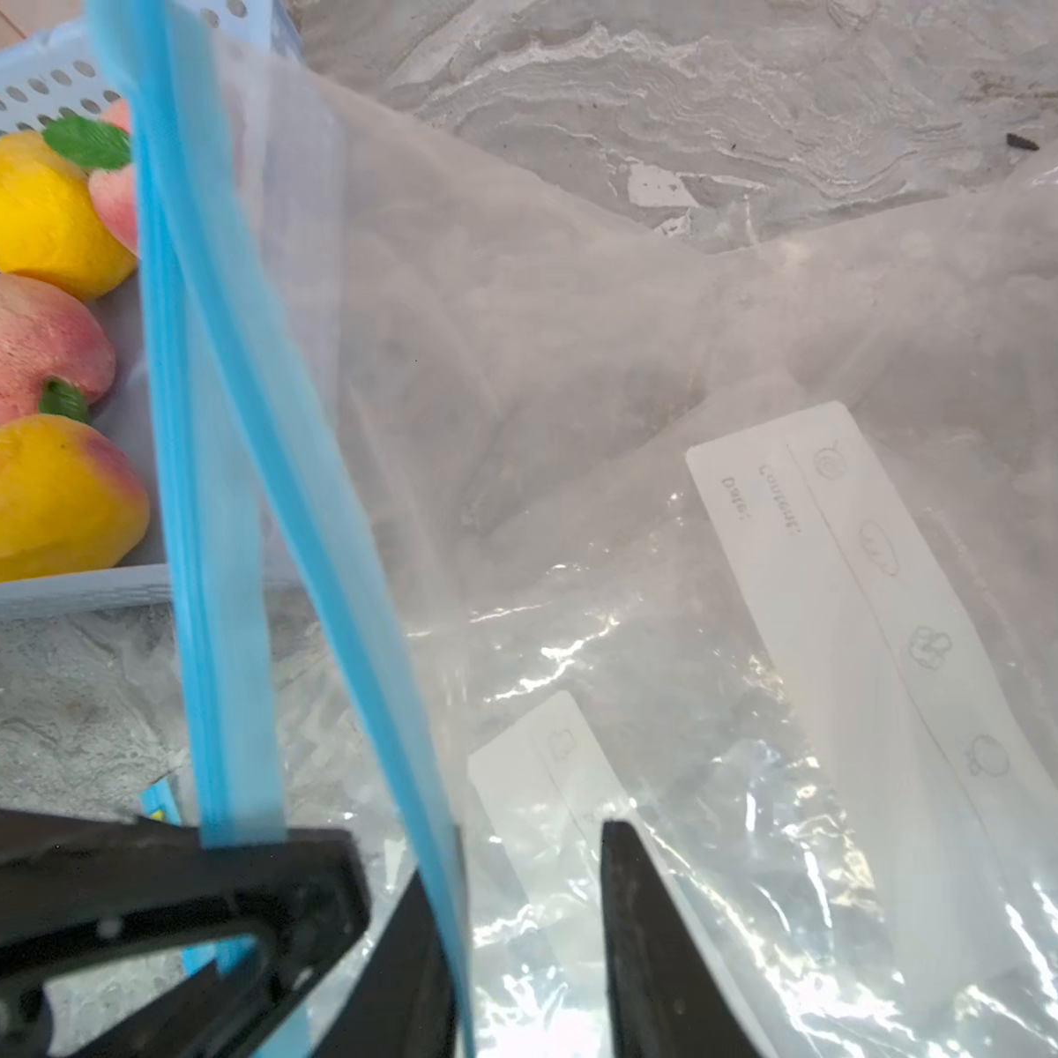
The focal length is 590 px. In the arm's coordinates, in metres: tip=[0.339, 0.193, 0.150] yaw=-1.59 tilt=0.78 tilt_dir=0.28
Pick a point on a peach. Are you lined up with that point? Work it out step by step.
Peach: pixel (12, 336)
Spot straight below the gripper: (645, 768)
Offset right in the picture: about -0.279 m
Offset up in the picture: about 0.173 m
Picture right, in the arm's axes = (cos(yaw), sin(yaw)) = (cos(-1.59), sin(-1.59)) = (-0.019, -1.000)
Picture up, in the arm's axes = (-sin(yaw), cos(yaw)) = (1.000, -0.019)
Move = offset right * picture right + offset up * picture up = -0.279 * (-0.019, -1.000) + 0.173 * (1.000, -0.019) = (0.178, 0.276) m
Goal = tip + move = (0.339, 0.193) + (0.178, 0.276) = (0.517, 0.469) m
Distance to move = sqrt(0.178^2 + 0.276^2) = 0.328 m
Lined up (within 0.02 m)? 0.328 >= 0.02, so no
